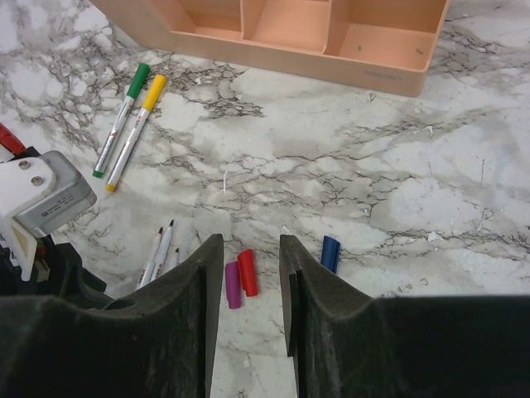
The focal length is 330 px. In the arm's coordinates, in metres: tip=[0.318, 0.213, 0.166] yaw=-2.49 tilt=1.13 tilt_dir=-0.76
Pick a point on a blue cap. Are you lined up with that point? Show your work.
Blue cap: at (330, 246)
Where the gripper would land if lowered vertically: (310, 257)
Error right in the image: about 0.020 m
Error up in the image: about 0.008 m
Image right, in the arm's axes = (cos(yaw), sin(yaw)) = (cos(-2.49), sin(-2.49)) = (-0.795, -0.606)
Image up, in the arm's axes = (-sin(yaw), cos(yaw)) = (0.606, -0.795)
Move = error right * image right + error up * image up = 0.020 * (-0.795, -0.606) + 0.008 * (0.606, -0.795) = (-0.011, -0.018) m
Target = tip + move = (0.318, 0.213) + (-0.011, -0.018) = (0.307, 0.195) m
Distance to move = sqrt((-0.011)^2 + (-0.018)^2) = 0.021 m
Lined up (within 0.02 m)? 0.021 >= 0.02, so no
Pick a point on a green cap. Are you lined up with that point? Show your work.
Green cap: at (142, 70)
Where the gripper would land if lowered vertically: (310, 257)
Error right in the image: about -0.180 m
Error up in the image: about 0.213 m
Image right, in the arm's axes = (cos(yaw), sin(yaw)) = (cos(-2.49), sin(-2.49)) = (-0.795, -0.606)
Image up, in the arm's axes = (-sin(yaw), cos(yaw)) = (0.606, -0.795)
Move = error right * image right + error up * image up = -0.180 * (-0.795, -0.606) + 0.213 * (0.606, -0.795) = (0.272, -0.060) m
Target = tip + move = (0.318, 0.213) + (0.272, -0.060) = (0.590, 0.153) m
Distance to move = sqrt(0.272^2 + (-0.060)^2) = 0.279 m
Lined up (within 0.02 m)? 0.279 >= 0.02, so no
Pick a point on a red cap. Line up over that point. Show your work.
Red cap: at (245, 259)
Where the gripper would land if lowered vertically: (310, 257)
Error right in the image: about -0.056 m
Error up in the image: about -0.001 m
Image right, in the arm's axes = (cos(yaw), sin(yaw)) = (cos(-2.49), sin(-2.49)) = (-0.795, -0.606)
Image up, in the arm's axes = (-sin(yaw), cos(yaw)) = (0.606, -0.795)
Move = error right * image right + error up * image up = -0.056 * (-0.795, -0.606) + (-0.001) * (0.606, -0.795) = (0.044, 0.035) m
Target = tip + move = (0.318, 0.213) + (0.044, 0.035) = (0.362, 0.248) m
Distance to move = sqrt(0.044^2 + 0.035^2) = 0.056 m
Lined up to begin with (within 0.02 m)? 0.056 >= 0.02, so no
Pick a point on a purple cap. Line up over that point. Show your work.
Purple cap: at (230, 269)
Where the gripper would land if lowered vertically: (310, 257)
Error right in the image: about -0.072 m
Error up in the image: about -0.010 m
Image right, in the arm's axes = (cos(yaw), sin(yaw)) = (cos(-2.49), sin(-2.49)) = (-0.795, -0.606)
Image up, in the arm's axes = (-sin(yaw), cos(yaw)) = (0.606, -0.795)
Move = error right * image right + error up * image up = -0.072 * (-0.795, -0.606) + (-0.010) * (0.606, -0.795) = (0.051, 0.052) m
Target = tip + move = (0.318, 0.213) + (0.051, 0.052) = (0.369, 0.265) m
Distance to move = sqrt(0.051^2 + 0.052^2) = 0.073 m
Lined up to begin with (within 0.02 m)? 0.073 >= 0.02, so no
